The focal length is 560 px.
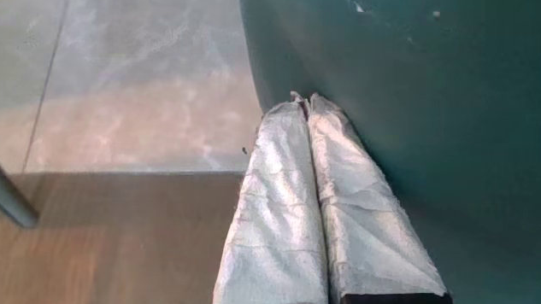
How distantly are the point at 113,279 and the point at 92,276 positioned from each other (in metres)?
0.028

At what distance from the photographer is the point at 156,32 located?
3.166ft

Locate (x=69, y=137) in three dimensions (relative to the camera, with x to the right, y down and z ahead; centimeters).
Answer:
(-30.7, -2.3, 84.2)

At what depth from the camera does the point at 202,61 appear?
931 mm

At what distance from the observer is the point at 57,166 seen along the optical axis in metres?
0.811

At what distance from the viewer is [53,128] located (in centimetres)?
85.0

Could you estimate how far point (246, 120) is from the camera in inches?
34.29

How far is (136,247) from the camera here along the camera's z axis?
2.439 feet

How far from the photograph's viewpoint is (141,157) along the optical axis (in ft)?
2.697

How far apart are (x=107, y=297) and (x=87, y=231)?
101 millimetres

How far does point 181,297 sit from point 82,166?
255 mm

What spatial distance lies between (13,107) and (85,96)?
114mm

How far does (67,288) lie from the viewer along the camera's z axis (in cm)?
71.4

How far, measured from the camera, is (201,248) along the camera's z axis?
29.35 inches

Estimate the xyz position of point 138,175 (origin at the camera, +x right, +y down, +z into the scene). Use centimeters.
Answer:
(-19.4, 3.4, 80.8)

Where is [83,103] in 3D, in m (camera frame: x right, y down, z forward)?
(-0.298, -0.077, 0.876)

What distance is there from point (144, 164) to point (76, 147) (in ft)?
0.367
